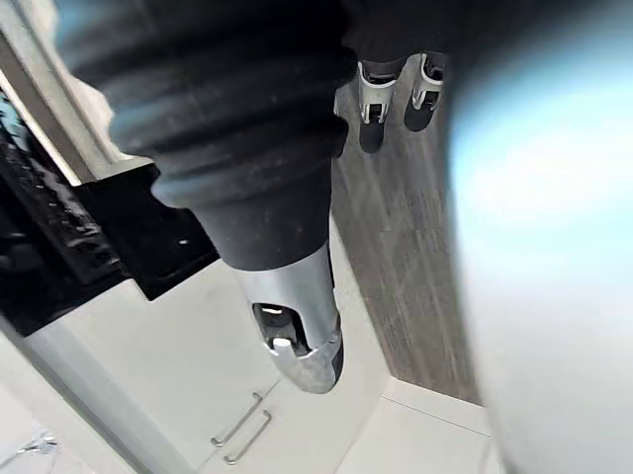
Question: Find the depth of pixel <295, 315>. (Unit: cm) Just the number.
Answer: 7.3

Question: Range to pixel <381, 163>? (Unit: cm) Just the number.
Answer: 75.3

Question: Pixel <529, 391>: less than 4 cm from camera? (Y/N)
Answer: N

